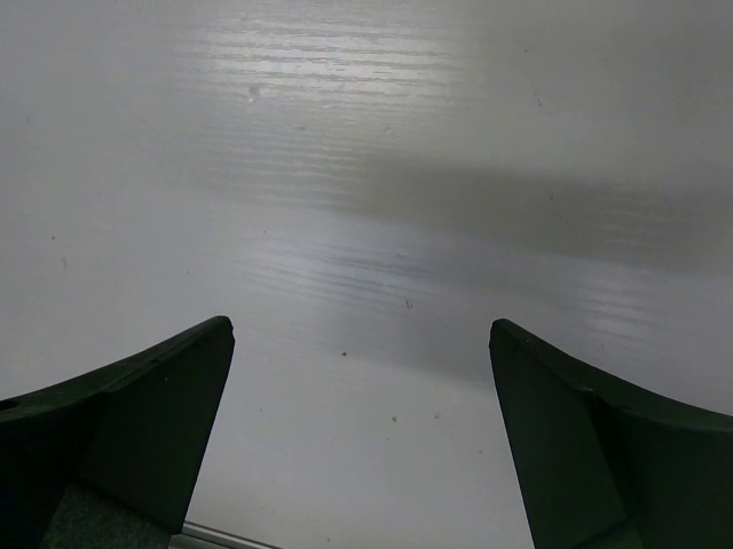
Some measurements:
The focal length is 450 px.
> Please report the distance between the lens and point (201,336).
Its depth is about 12.7 centimeters.
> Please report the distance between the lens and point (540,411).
Its depth is about 10.1 centimeters.
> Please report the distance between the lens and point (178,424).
Its depth is about 11.2 centimeters.
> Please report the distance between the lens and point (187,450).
Its depth is about 11.8 centimeters.
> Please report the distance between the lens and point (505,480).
Its depth is about 22.5 centimeters.
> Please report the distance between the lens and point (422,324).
Its depth is about 20.2 centimeters.
